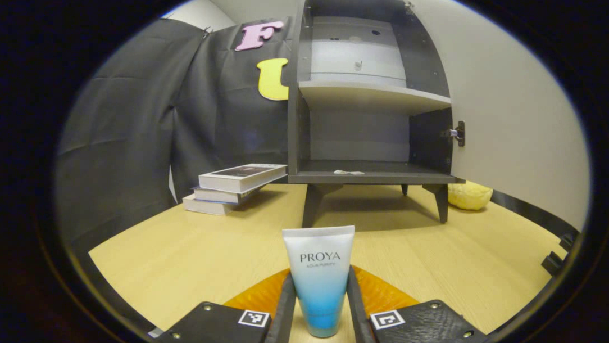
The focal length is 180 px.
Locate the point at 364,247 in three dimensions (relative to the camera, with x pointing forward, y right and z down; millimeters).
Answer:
(298, 113, 164)

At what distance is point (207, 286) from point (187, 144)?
976mm

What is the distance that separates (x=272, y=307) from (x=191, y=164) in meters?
1.087

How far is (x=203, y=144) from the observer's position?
3.012 ft

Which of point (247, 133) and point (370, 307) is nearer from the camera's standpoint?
point (370, 307)

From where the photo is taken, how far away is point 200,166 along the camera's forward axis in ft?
3.083

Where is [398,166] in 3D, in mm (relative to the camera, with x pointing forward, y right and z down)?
(475, 273, -22)

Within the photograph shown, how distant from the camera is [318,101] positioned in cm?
44.7

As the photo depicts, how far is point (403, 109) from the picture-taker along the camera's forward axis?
449 mm

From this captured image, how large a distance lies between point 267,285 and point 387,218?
0.399 m

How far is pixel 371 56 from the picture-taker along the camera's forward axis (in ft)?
1.813

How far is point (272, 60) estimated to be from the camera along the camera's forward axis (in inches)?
33.10

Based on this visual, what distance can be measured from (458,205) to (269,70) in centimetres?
111.7

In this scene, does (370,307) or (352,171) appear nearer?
(370,307)

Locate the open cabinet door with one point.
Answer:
[508, 114]

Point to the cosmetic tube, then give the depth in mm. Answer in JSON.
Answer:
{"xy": [318, 278], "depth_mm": 108}

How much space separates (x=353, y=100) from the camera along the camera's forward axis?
0.412 metres

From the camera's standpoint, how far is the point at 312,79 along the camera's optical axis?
23.39 inches

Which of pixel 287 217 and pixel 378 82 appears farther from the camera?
pixel 378 82

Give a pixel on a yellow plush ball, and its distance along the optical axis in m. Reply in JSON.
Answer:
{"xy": [468, 195], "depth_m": 0.360}
